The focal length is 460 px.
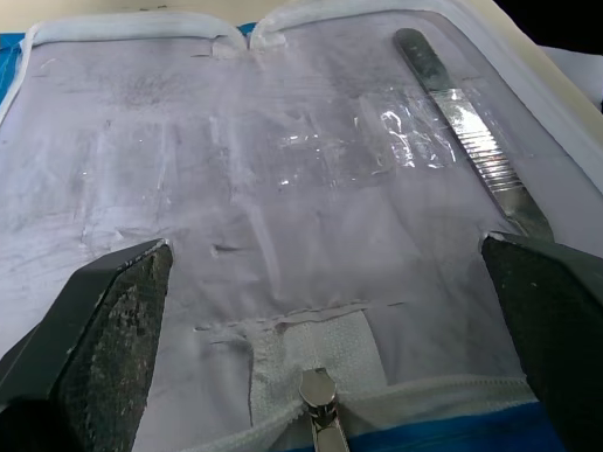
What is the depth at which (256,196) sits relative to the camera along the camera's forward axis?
12.1cm

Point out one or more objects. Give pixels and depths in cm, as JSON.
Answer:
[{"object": "whitish insert", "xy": [261, 194], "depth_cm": 12.1}]

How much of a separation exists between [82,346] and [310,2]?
162mm

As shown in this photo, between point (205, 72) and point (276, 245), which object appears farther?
point (205, 72)

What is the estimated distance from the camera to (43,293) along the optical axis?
10.3 centimetres

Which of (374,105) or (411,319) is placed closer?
(411,319)

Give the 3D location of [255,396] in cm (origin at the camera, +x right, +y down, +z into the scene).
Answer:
(-0.9, 3.3, 9.0)

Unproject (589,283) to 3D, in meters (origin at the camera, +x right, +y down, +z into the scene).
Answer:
(0.043, 0.008, 0.070)

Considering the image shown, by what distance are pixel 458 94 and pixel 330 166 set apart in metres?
0.05

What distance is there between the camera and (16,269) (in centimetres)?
10.7

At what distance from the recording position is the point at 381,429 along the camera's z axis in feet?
0.28

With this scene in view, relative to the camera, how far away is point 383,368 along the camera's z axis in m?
0.09

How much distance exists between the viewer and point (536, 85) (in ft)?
0.48

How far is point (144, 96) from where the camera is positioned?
148 mm

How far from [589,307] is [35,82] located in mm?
171

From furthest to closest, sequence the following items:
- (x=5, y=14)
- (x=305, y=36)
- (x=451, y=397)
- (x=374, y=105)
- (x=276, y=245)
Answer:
1. (x=5, y=14)
2. (x=305, y=36)
3. (x=374, y=105)
4. (x=276, y=245)
5. (x=451, y=397)

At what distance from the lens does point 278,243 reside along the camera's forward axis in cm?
11.2

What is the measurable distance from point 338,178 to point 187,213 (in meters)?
0.04
